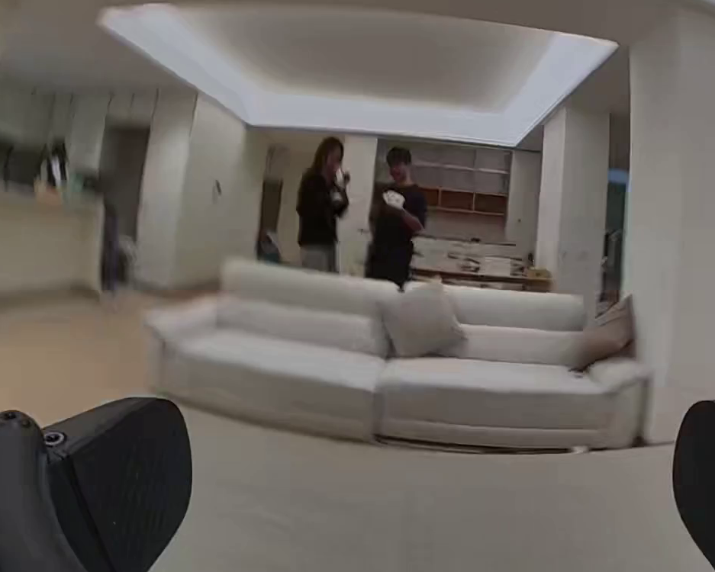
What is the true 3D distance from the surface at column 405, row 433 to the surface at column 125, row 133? 5.1 metres
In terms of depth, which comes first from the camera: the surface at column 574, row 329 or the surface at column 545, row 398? The surface at column 545, row 398
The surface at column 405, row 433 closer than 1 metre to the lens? No
